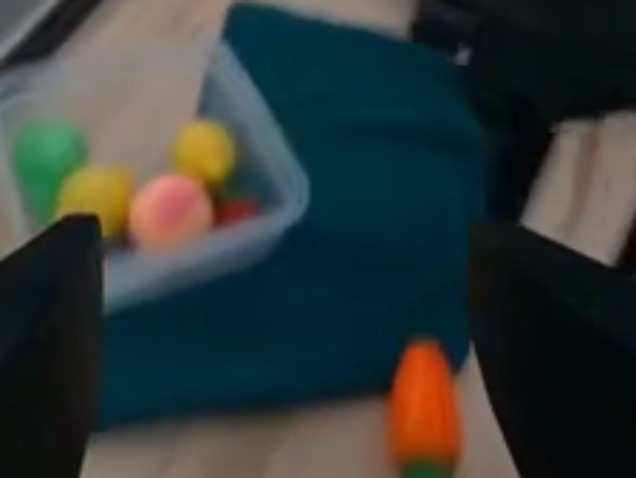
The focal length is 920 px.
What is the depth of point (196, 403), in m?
0.508
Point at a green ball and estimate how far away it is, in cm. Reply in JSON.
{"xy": [49, 154], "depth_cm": 58.8}
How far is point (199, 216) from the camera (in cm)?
56.1
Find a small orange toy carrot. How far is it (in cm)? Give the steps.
Location: (419, 400)
Opposite edges: (392, 431), (459, 425)
Size in the image = √((459 - 392)² + (431 - 425)²) = 67 px
Physical size ≈ 3.6 cm
Distance = focal length × physical size / size in the image = 920 × 3.6 / 67 = 49.4 cm
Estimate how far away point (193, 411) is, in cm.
50.9
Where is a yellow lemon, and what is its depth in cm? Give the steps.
Location: (100, 185)
Opposite edges: (60, 188), (129, 205)
Size in the image = √((129 - 60)² + (205 - 188)²) = 71 px
Physical size ≈ 4.4 cm
Distance = focal length × physical size / size in the image = 920 × 4.4 / 71 = 57.0 cm
